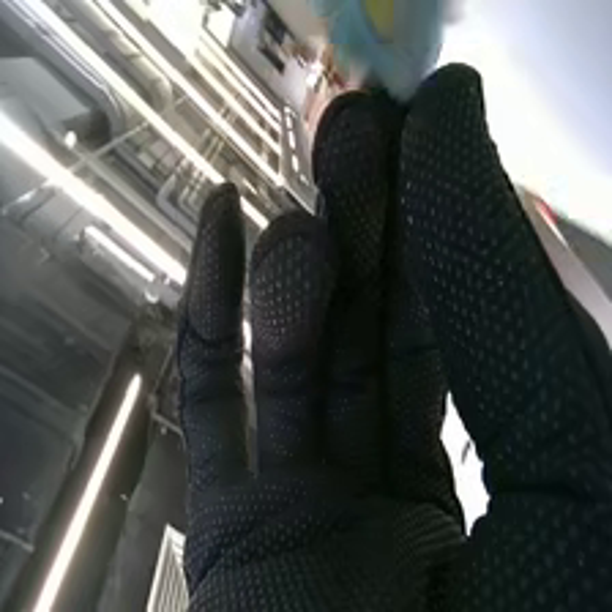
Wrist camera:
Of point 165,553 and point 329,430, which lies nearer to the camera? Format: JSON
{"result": "point 329,430"}
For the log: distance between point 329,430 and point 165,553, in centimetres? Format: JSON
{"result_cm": 232.5}
